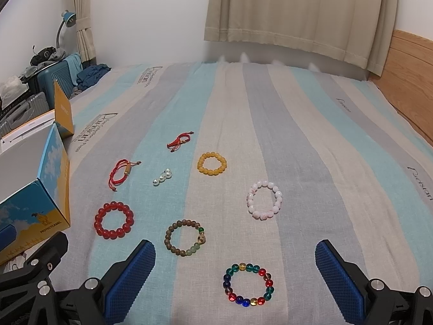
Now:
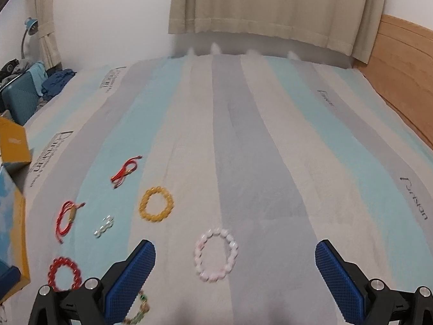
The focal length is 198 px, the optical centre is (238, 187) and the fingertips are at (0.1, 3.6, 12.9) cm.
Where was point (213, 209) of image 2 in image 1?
[260, 170]
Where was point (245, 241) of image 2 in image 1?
[287, 194]
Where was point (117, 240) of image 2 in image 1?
[176, 188]
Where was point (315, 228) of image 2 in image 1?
[340, 191]
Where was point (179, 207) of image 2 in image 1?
[232, 167]
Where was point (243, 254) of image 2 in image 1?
[286, 203]
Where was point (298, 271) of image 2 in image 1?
[330, 219]
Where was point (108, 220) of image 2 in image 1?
[167, 172]
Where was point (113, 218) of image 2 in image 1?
[171, 172]
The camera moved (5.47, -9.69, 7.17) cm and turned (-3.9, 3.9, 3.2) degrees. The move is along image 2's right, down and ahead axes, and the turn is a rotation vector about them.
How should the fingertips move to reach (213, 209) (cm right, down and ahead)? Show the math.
Same point in image 1: (260, 170)
Lens distortion: small
With the camera's turn undone = (260, 170) rotated by (3.9, -3.9, -3.2) degrees = (245, 156)
Shift in y = 156 - 209 = -53 px
Pixels from centre = 156 - 187 = -31 px
Depth = (focal length * move down - pixels from centre * move ahead) / shift = (198 * (-9.69) - (-31) * 7.17) / (-53) = (-1918.62 - (-222.27)) / (-53) = -1696.35 / (-53) = 32.0 cm
Right of the camera = (x - centre x) * depth / focal length = (213 - 238) * 32.0 / 198 = -4.0 cm
Down from the camera = (y - centre y) * depth / focal length = (209 - 187) * 32.0 / 198 = 3.6 cm
Offset = (right, down, depth) - fingertips = (-4.0, 3.6, 32.0) - (0.1, 3.6, 12.9) = (-4.1, 0.0, 19.1) cm
Between the fingers? no
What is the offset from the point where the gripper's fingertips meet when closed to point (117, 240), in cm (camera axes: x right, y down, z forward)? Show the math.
Same point in image 1: (176, 188)
Lens distortion: too large to triangulate
Depth ≈ 25.8 cm
Right of the camera ≈ -18.8 cm
Down from the camera ≈ 8.2 cm
Offset = (right, down, depth) - fingertips = (-18.8, 8.2, 25.8) - (0.1, 3.6, 12.9) = (-18.9, 4.6, 12.9) cm
Between the fingers? no
